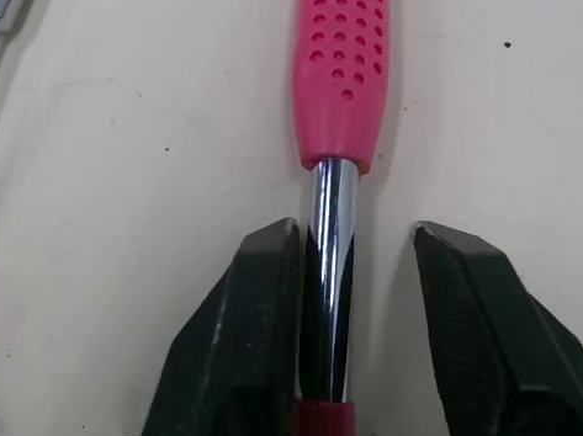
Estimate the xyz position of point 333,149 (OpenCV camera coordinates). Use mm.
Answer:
(8, -13, 95)

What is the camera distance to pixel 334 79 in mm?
97

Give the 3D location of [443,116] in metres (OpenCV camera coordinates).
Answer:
(0.035, -0.024, 0.110)

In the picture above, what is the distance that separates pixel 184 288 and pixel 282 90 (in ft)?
0.17

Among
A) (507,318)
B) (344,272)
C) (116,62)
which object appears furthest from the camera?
(116,62)

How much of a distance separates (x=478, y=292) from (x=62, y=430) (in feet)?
0.26

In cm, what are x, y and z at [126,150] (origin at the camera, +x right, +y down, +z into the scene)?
(-3.7, -1.5, 11.2)

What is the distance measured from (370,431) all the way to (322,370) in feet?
0.06

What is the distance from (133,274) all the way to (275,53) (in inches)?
2.40

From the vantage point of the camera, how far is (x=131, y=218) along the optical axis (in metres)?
0.11

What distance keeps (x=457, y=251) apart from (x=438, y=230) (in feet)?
0.05

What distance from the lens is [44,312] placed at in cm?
10.1

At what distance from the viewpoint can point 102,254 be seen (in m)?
0.10

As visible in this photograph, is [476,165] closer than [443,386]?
No

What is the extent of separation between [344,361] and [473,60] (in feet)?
0.26

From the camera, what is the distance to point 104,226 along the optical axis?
106mm

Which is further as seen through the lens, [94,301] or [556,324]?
[94,301]

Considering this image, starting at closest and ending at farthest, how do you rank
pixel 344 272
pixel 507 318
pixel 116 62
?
1. pixel 507 318
2. pixel 344 272
3. pixel 116 62

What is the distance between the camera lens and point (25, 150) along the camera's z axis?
0.11 m

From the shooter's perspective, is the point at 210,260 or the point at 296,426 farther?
the point at 210,260

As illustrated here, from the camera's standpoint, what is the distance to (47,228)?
107 mm

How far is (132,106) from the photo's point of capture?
11.5 cm

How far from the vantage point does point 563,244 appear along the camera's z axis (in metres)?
0.10
